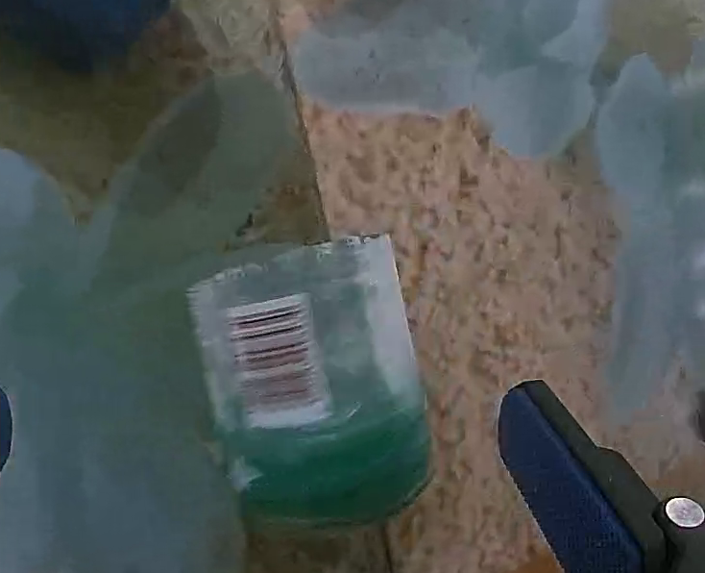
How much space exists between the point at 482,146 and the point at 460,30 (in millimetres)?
52

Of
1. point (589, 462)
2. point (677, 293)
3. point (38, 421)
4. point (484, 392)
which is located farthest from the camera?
point (677, 293)

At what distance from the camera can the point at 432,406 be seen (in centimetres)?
23.3

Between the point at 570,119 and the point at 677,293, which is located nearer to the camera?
the point at 570,119

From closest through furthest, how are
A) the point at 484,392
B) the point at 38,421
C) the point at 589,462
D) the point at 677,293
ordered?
the point at 589,462
the point at 38,421
the point at 484,392
the point at 677,293

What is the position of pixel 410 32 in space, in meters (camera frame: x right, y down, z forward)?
(0.026, -0.104, 0.228)

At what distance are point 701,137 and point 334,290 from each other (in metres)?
0.28

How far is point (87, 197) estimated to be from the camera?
18.3 centimetres

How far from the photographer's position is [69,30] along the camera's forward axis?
0.458 feet

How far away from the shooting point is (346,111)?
0.22m

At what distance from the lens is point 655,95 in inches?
11.32

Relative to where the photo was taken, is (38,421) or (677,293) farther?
(677,293)

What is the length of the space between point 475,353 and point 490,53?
0.13 metres

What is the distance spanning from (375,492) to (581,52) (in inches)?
9.05

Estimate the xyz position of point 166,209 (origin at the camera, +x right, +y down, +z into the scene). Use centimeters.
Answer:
(-6.3, -2.6, 19.3)

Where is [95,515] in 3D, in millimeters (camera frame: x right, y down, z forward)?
(-88, 85, 186)

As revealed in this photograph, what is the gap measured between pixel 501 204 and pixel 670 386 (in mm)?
154

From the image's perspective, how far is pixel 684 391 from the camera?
296 millimetres

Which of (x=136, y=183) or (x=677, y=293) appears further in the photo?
(x=677, y=293)

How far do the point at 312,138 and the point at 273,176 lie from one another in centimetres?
2.1

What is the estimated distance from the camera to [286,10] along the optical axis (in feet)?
0.68

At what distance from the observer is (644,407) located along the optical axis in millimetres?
282

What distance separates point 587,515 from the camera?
85 millimetres
